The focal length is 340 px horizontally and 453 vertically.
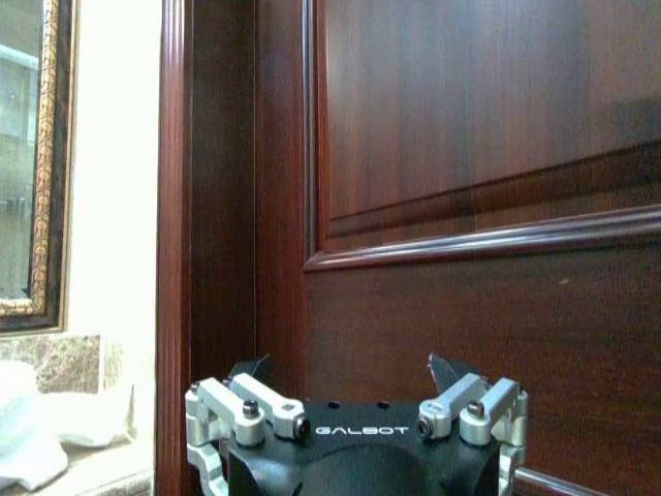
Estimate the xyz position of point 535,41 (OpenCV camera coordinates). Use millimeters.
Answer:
(152, -120, 256)

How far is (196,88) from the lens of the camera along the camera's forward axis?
0.48 metres

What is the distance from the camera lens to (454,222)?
29.5 centimetres

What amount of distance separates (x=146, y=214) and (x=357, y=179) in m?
0.41

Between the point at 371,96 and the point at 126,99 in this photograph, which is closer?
the point at 371,96

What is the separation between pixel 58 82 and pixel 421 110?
2.639ft

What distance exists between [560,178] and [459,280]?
0.09 metres

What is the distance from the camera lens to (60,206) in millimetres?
714

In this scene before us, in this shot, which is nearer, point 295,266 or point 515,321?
point 515,321

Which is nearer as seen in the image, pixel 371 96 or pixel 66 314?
pixel 371 96

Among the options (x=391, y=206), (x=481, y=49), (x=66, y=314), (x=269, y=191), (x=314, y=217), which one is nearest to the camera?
(x=481, y=49)

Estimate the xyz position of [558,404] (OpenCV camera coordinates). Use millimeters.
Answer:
(154, 79, 232)

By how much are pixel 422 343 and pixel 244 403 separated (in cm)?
21.6

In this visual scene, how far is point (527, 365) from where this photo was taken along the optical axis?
24.7 cm

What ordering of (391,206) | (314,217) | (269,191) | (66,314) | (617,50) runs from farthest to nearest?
(66,314)
(269,191)
(314,217)
(391,206)
(617,50)

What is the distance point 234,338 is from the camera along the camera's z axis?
49.4cm

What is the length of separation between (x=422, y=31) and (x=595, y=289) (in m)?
0.23

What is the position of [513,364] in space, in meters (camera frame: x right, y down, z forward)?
(0.134, 0.063, 0.254)

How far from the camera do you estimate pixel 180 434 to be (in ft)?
1.42

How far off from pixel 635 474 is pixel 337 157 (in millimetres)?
326

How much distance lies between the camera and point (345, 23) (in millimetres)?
404

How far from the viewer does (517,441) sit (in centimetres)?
15.5

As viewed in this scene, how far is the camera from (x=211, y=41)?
0.50m
